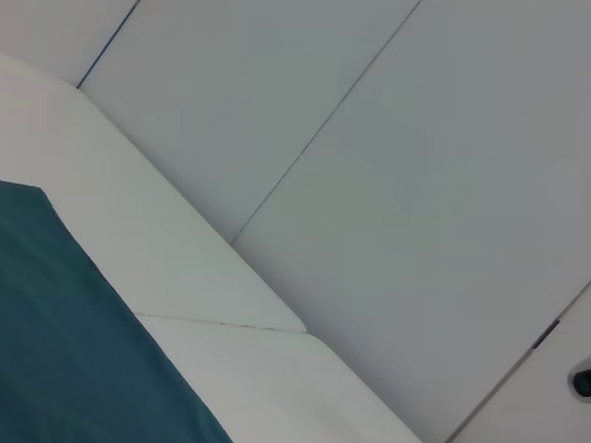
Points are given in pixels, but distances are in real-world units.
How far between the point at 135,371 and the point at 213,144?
0.593 metres

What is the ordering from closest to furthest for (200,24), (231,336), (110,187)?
1. (231,336)
2. (110,187)
3. (200,24)

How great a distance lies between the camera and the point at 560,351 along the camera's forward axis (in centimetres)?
87.2

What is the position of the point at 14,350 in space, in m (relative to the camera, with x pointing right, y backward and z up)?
(-0.172, -0.462, -0.079)

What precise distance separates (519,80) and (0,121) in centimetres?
59.8

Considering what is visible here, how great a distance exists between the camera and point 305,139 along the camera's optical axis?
1.033 metres

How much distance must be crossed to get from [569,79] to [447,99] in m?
0.138

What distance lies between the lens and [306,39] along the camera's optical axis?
41.32 inches

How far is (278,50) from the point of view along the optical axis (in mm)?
1067

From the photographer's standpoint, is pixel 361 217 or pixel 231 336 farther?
pixel 361 217

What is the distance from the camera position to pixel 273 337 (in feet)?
2.718

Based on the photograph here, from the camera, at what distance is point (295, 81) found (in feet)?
3.444

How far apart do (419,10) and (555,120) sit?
225mm

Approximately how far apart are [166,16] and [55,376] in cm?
80.2

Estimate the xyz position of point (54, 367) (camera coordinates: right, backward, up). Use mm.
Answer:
(-152, -477, -92)

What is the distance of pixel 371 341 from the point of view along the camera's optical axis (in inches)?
37.84

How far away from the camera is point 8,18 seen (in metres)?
1.042

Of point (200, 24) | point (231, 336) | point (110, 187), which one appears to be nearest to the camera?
point (231, 336)

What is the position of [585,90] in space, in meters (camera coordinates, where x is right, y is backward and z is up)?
(0.329, -0.891, 0.150)

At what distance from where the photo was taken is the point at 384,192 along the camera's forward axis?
0.977m

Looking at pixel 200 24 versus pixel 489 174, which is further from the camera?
pixel 200 24

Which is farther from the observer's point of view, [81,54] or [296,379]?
[81,54]

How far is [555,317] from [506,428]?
13.7 cm
